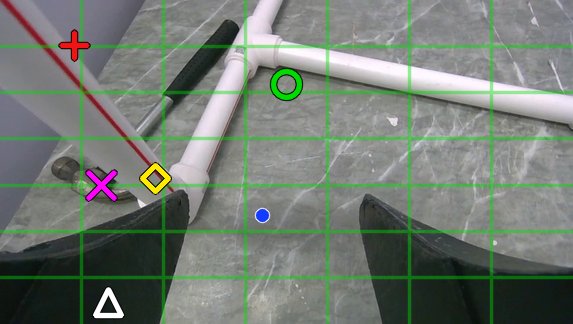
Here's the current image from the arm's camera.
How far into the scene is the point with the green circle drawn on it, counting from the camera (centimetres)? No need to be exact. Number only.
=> 31
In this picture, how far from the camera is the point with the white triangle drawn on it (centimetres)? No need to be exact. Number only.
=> 8
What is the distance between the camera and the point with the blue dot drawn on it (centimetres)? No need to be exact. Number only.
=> 25
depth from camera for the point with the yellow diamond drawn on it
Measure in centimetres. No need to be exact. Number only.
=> 17
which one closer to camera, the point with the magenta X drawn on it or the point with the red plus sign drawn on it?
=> point with the magenta X drawn on it
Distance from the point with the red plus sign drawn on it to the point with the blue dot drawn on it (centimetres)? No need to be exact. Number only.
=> 29
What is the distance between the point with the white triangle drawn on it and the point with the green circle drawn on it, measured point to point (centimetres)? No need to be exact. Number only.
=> 27
